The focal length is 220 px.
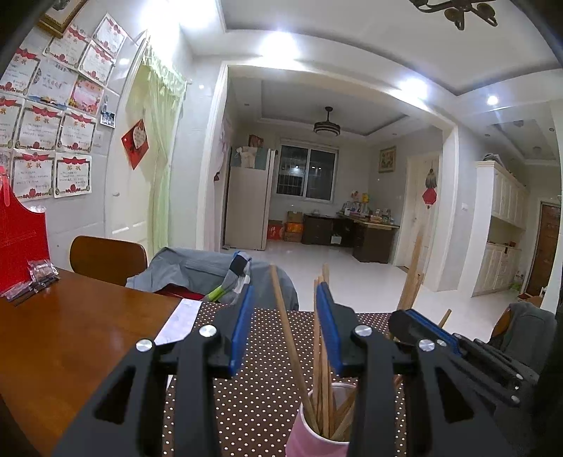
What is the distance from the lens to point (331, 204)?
188.69 inches

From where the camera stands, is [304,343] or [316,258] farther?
[316,258]

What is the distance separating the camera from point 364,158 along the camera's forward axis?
4588mm

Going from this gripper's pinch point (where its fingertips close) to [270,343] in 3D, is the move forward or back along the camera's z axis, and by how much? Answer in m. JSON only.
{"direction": "forward", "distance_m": 0.259}

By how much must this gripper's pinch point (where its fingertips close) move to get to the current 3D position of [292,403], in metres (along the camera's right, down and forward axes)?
(0.015, 0.211, 0.115)

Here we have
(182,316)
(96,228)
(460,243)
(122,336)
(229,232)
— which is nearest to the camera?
(122,336)

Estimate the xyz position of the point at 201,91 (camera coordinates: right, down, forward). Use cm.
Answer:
(-85.1, -149.7, 177.2)

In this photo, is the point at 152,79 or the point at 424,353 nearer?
the point at 424,353

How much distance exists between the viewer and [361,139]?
433.2 centimetres

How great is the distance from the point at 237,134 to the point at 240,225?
5.994ft

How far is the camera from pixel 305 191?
4743 millimetres

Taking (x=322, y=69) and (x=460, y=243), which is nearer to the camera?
(x=322, y=69)

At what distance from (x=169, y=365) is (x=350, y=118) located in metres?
4.307

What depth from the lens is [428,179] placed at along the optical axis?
2.968m

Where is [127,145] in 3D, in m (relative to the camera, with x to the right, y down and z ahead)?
(-1.148, -0.660, 1.192)

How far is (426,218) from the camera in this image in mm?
3025

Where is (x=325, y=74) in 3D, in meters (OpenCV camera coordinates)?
(0.457, -1.738, 1.838)

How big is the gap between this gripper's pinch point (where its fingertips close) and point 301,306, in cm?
195.5

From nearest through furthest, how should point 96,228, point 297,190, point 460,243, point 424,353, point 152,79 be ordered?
point 424,353, point 96,228, point 152,79, point 460,243, point 297,190

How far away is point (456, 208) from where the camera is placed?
225.0cm

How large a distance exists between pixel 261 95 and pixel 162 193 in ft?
7.811

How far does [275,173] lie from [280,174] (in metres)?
0.125

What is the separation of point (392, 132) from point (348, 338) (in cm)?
444.0

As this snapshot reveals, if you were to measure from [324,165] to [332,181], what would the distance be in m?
0.406

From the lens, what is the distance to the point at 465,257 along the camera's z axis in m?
2.394

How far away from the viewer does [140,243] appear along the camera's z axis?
1.624m

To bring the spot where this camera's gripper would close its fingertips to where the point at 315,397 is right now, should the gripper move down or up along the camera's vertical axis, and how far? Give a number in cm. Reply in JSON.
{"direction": "down", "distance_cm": 12.0}
